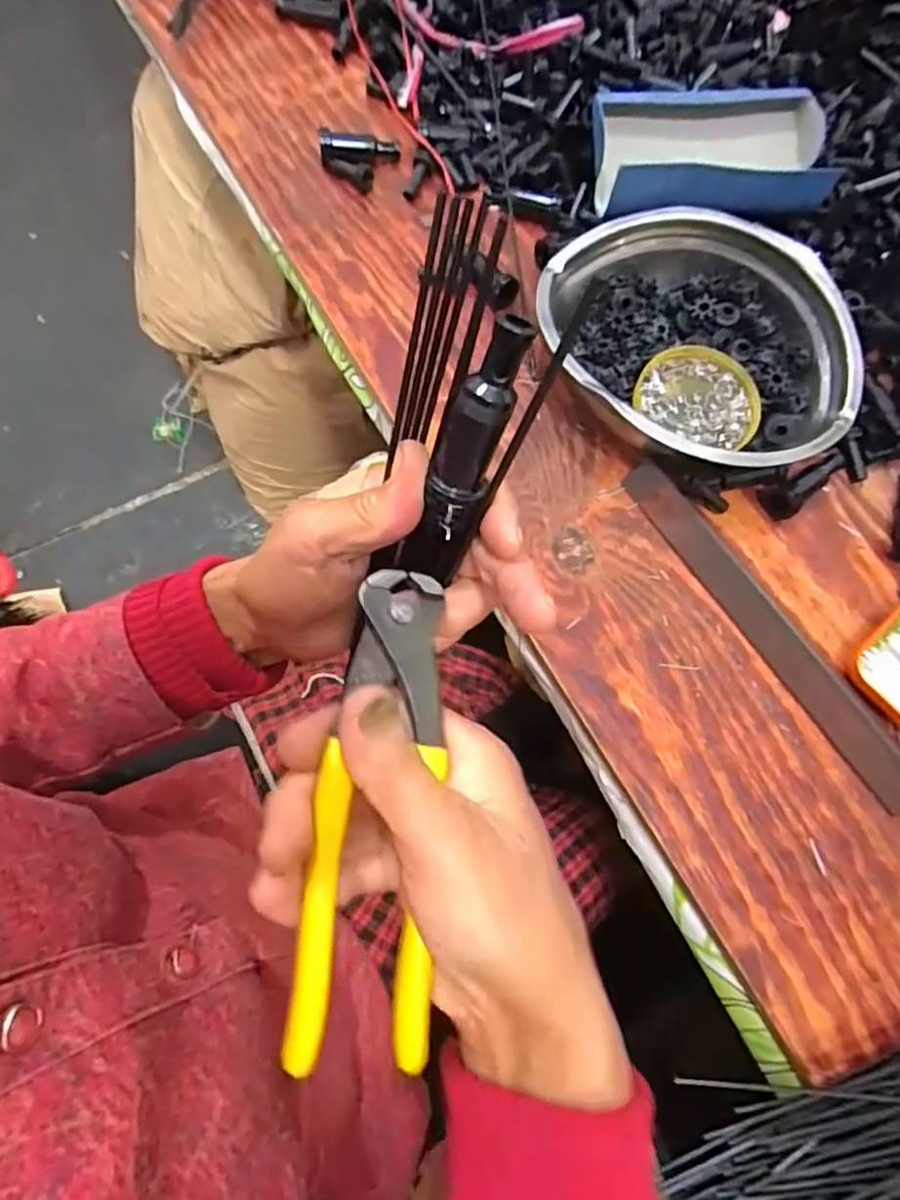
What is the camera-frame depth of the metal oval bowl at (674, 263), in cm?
43.9
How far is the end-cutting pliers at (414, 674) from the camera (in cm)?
21.5
